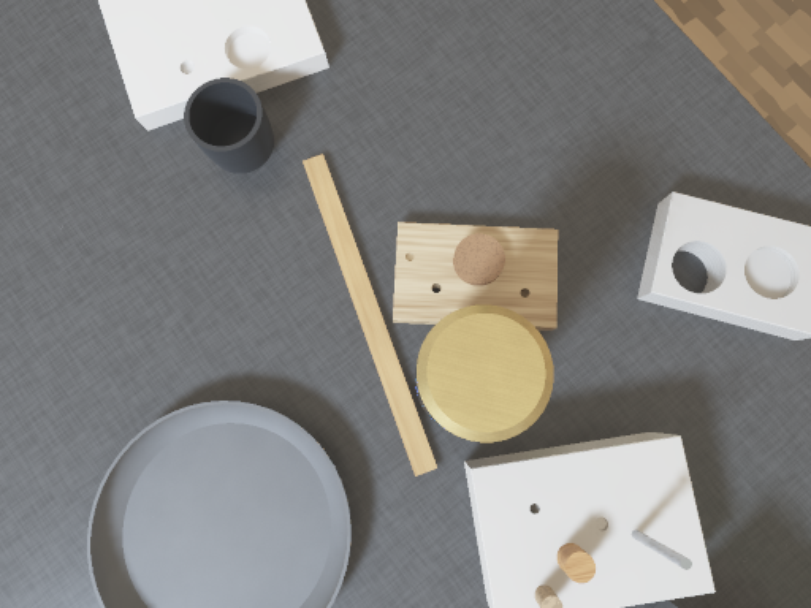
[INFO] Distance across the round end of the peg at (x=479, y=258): 3.0 centimeters
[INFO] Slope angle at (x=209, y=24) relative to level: 0 deg
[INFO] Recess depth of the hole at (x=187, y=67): 0.5 centimeters
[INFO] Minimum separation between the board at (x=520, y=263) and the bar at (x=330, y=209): 0.5 centimeters
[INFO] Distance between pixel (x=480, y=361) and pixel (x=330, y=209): 18.1 centimeters
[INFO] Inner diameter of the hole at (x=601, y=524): 0.7 centimeters
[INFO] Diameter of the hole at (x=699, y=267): 3.1 centimeters
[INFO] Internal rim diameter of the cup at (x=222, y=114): 3.9 centimeters
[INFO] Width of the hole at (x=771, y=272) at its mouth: 3.1 centimeters
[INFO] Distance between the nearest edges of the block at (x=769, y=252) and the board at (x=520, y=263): 5.1 centimeters
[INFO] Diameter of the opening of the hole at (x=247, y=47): 2.9 centimeters
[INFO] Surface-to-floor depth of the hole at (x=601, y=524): 0.3 centimeters
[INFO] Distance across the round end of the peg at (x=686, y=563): 0.5 centimeters
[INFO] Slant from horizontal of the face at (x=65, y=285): 0 deg
